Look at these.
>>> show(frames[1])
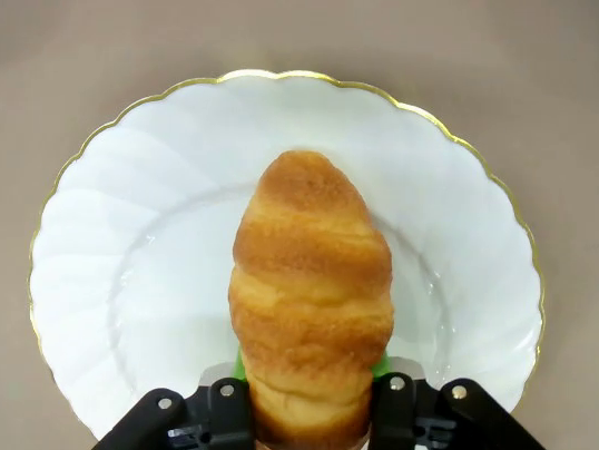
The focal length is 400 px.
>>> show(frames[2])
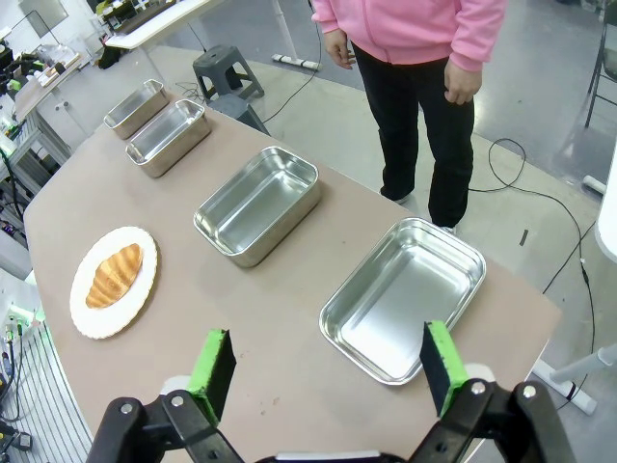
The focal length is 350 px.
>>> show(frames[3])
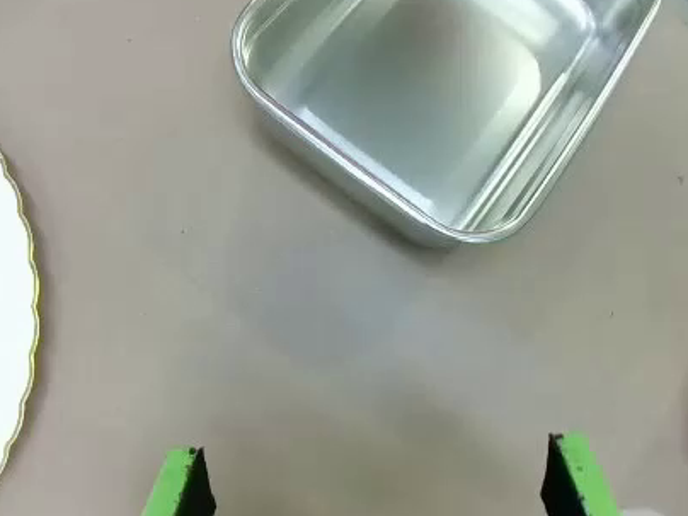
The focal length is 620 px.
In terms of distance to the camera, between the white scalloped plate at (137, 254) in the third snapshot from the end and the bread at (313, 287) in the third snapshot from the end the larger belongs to the white scalloped plate.
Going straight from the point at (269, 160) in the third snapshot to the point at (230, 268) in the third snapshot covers 49 millimetres.
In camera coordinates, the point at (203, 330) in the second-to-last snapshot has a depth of 471 millimetres.
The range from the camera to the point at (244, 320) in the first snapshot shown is 107 millimetres.
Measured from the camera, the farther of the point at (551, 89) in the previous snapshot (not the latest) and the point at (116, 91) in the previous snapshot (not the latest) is the point at (116, 91) in the previous snapshot (not the latest).
